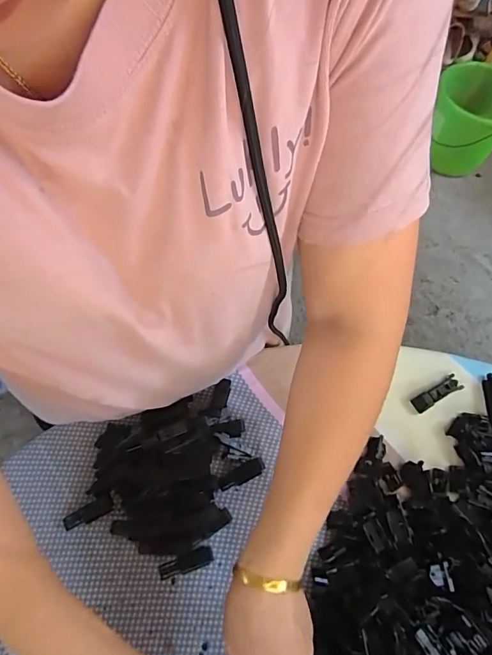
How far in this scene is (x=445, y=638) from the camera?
1.237ft

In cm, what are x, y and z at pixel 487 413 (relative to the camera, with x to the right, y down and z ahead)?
(27.9, 9.9, 49.9)

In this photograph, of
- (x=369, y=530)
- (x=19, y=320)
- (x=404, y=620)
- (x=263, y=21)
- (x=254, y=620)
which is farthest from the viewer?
(x=369, y=530)

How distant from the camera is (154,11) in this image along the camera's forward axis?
0.159 metres

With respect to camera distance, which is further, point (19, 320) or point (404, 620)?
point (404, 620)

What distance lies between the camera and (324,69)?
19.0 cm

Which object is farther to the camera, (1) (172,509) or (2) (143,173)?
(1) (172,509)

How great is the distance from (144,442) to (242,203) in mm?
308

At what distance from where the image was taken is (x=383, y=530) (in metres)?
0.423

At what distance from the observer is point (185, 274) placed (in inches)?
9.37

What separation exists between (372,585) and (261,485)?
13.6cm

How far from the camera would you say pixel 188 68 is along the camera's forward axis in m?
0.178

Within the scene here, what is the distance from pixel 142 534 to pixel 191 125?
1.220 ft

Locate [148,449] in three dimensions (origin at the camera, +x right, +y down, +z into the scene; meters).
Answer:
(-0.100, 0.125, 0.444)

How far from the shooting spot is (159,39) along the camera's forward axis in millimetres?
166

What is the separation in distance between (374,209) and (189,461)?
0.320 meters

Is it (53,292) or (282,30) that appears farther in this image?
(53,292)

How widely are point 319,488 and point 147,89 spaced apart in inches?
10.27

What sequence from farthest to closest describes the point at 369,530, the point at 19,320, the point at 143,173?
the point at 369,530 > the point at 19,320 > the point at 143,173

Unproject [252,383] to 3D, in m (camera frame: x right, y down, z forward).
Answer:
(0.007, 0.064, 0.498)

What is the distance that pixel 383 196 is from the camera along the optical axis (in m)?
0.235

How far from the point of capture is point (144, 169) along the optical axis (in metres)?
0.195

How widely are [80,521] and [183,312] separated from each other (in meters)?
0.290
